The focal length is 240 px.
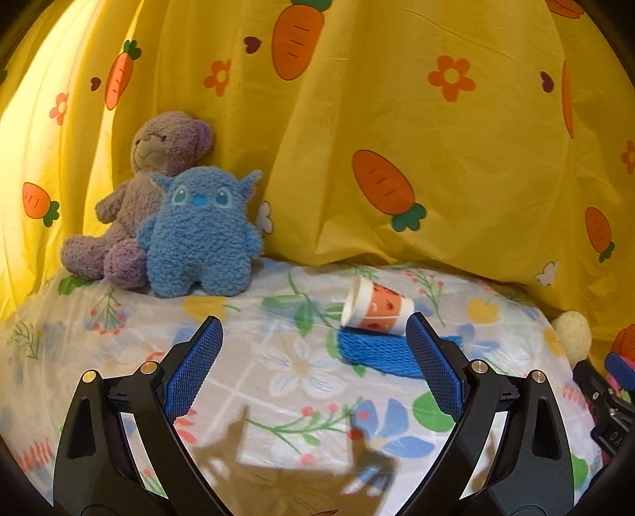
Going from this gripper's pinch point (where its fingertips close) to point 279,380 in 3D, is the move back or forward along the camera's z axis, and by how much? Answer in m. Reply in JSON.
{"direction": "forward", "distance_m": 0.108}

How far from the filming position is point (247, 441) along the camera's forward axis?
0.168 metres

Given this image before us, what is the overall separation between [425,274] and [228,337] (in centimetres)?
34.3

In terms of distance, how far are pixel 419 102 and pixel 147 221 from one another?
18.63 inches

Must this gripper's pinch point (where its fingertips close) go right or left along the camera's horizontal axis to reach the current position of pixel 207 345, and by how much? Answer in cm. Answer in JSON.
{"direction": "left", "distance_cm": 4.7}

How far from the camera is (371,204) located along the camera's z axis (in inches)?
16.24

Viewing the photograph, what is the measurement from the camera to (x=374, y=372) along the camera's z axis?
0.844 feet

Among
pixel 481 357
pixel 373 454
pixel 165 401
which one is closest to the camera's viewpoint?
pixel 165 401

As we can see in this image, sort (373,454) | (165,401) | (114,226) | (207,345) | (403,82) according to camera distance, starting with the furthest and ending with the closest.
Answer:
(114,226), (403,82), (373,454), (207,345), (165,401)

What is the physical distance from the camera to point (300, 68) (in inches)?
11.89

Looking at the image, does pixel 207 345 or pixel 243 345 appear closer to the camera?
pixel 207 345

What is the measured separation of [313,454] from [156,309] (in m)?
0.271

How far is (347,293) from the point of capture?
36.1cm

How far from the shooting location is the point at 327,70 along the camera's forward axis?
23.4cm

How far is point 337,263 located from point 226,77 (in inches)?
17.30

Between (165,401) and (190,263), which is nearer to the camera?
(165,401)

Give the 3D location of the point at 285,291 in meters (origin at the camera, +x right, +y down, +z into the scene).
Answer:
(-0.044, 0.059, 0.363)

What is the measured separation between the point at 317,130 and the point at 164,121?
13.20 inches

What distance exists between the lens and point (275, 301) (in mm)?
330

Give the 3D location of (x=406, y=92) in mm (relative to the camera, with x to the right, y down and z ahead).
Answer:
(150, -260, 308)

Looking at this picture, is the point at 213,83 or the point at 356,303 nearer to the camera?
the point at 356,303

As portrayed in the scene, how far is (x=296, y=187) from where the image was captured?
0.327 meters

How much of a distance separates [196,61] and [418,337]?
1.905ft

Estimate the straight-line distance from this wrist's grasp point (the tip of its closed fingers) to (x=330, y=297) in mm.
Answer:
231

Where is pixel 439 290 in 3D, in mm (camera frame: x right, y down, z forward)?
(219, 65, 379)

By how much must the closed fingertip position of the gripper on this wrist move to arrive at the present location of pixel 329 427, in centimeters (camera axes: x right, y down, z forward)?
(1.5, 13.7, 6.2)

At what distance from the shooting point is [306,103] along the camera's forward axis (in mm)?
263
